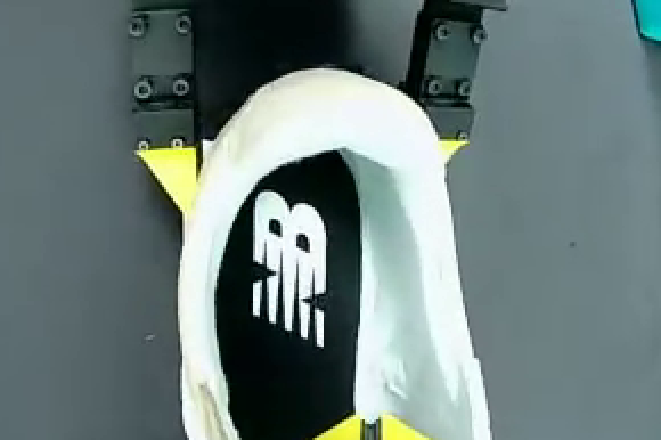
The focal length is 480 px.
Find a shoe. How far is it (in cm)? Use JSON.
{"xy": [324, 324], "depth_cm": 18.1}
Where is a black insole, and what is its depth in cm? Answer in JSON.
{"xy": [288, 290], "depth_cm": 17.3}
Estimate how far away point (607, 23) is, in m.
0.260
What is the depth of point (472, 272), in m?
0.240
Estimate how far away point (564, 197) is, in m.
0.255
